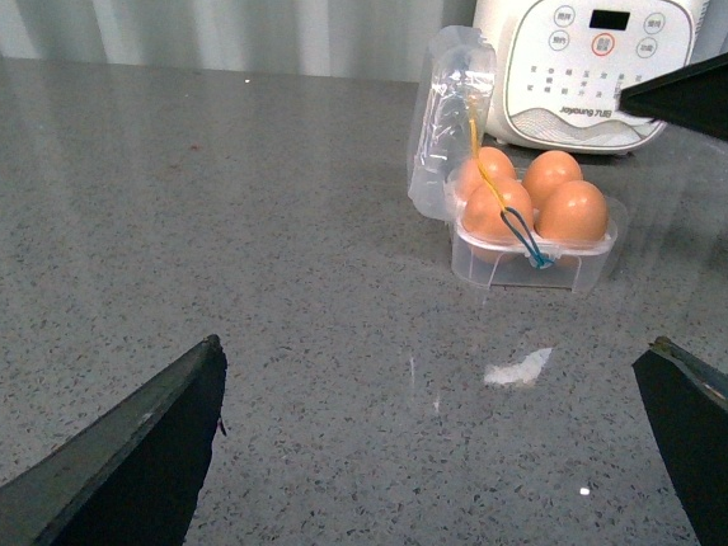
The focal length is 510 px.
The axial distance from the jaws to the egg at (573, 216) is nineteen centimetres.
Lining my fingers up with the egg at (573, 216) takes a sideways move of ten centimetres to the right.
